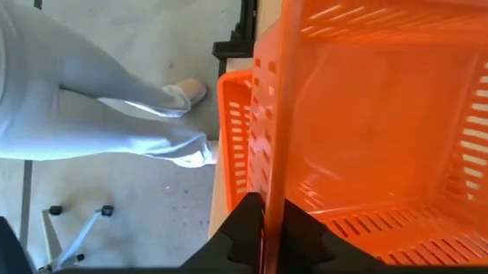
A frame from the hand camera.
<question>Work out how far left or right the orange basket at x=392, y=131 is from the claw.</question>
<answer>4.0 in to the right</answer>
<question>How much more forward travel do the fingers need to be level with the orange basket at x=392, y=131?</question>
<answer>3.9 in</answer>
